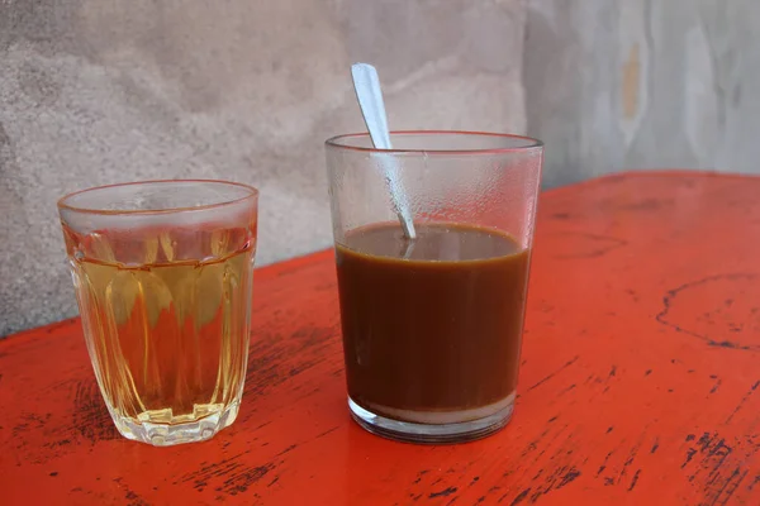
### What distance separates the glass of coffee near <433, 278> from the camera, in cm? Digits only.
41.6

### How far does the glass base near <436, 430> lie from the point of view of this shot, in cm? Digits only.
42.8

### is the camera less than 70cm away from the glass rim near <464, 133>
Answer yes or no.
Yes

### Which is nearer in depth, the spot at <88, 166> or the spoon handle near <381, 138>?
spoon handle near <381, 138>

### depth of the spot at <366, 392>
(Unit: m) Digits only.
0.439

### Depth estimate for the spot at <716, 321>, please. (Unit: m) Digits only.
0.556

